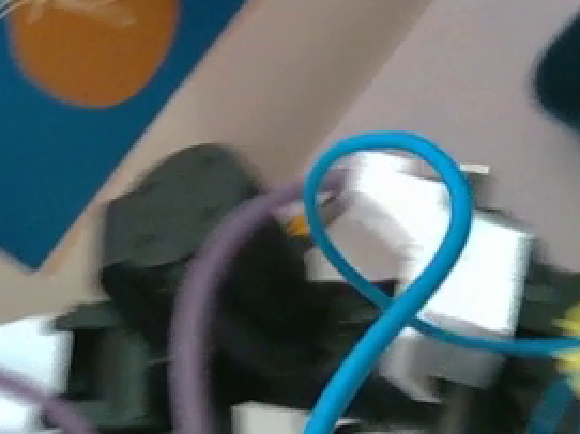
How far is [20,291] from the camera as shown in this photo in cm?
78.8

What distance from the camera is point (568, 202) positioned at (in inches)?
23.93

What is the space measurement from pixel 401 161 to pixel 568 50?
0.40 metres

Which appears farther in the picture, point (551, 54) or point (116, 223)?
point (551, 54)

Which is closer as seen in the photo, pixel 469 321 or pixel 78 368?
pixel 469 321

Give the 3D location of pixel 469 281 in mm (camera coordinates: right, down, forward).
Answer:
(50, 18, 235)

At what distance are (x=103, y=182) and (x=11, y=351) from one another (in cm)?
45.7

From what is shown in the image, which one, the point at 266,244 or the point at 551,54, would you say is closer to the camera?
the point at 266,244

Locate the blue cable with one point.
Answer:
(405, 306)

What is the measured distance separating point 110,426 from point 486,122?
0.47 metres

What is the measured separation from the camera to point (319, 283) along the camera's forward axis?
1.062 ft

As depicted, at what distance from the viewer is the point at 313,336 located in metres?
0.32

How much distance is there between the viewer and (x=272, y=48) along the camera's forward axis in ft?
2.78

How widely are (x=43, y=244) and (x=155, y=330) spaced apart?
0.51 meters

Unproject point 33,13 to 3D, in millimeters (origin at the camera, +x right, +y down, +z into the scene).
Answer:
(-222, -175, 714)

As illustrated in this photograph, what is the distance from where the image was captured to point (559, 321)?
11.09 inches

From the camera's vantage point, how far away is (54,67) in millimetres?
738

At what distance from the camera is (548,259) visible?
23.29 inches
